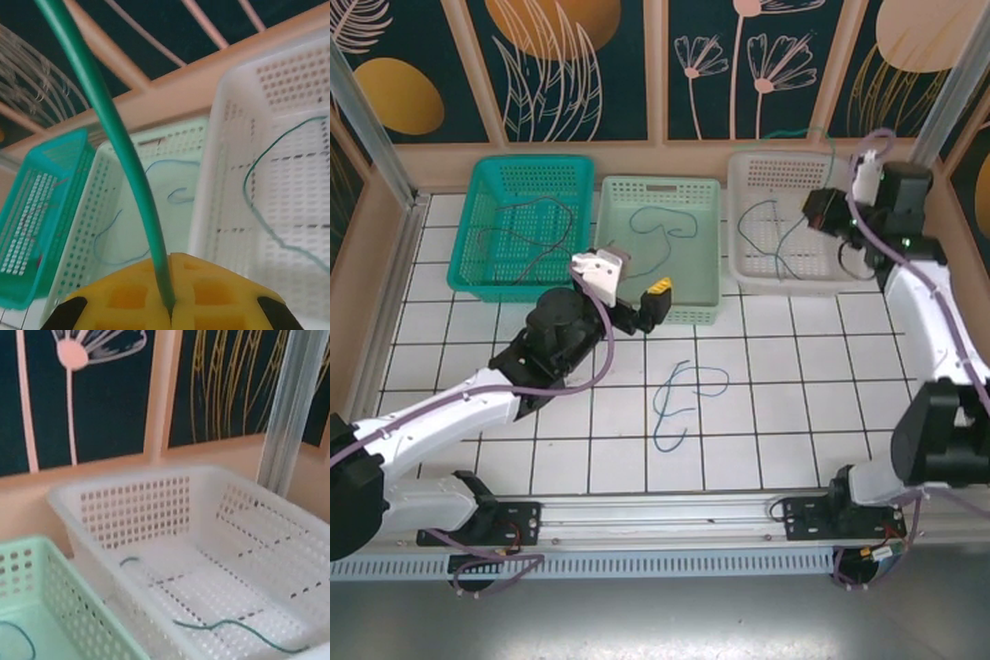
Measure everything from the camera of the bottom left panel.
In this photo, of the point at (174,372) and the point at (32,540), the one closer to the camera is the point at (32,540).
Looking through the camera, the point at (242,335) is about 71.6 centimeters away.
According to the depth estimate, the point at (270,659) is 49.7 centimeters from the camera.
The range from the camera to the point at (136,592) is 40.8 centimeters.
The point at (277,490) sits 87.1 centimeters from the camera.
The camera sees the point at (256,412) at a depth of 80.0 centimeters.
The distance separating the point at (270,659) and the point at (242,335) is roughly 44.5 centimeters.
